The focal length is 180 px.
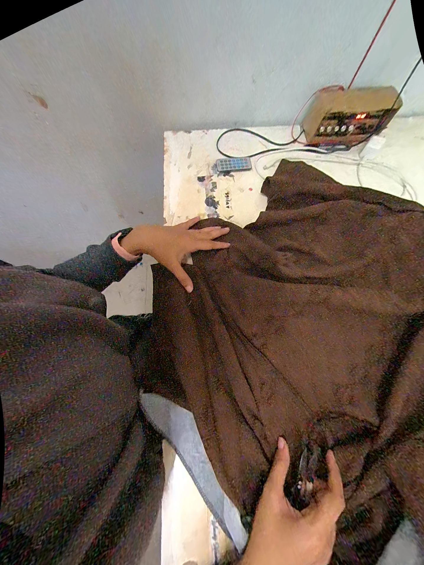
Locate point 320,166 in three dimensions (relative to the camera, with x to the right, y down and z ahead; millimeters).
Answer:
(265, -281, 447)

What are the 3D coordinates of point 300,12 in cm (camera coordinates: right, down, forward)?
(17.8, -54.2, 36.8)

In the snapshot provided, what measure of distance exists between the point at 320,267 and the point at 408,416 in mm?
242

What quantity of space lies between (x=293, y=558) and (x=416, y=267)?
1.463ft

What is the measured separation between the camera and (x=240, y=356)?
334 millimetres

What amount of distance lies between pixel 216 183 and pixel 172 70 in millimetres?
195

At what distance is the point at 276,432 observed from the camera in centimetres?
27.6

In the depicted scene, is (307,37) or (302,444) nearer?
(302,444)

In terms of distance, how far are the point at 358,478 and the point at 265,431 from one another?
121 millimetres

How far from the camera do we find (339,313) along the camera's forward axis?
321mm

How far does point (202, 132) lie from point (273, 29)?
0.217 meters

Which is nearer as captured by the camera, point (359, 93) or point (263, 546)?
point (263, 546)

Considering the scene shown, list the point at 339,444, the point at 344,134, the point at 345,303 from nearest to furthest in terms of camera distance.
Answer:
the point at 339,444, the point at 345,303, the point at 344,134

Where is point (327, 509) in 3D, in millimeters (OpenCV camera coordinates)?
(130, 256, 207)

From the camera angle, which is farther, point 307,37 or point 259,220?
point 307,37

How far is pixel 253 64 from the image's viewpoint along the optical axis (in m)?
0.390

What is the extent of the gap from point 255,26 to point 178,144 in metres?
0.240

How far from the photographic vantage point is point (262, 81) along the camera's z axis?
1.418 feet

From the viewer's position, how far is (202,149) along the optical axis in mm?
462

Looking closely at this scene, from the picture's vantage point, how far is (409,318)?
0.999 ft

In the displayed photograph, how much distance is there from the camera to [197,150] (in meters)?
0.463

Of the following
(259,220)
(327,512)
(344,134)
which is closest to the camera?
(327,512)

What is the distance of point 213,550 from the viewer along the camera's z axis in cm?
24.3
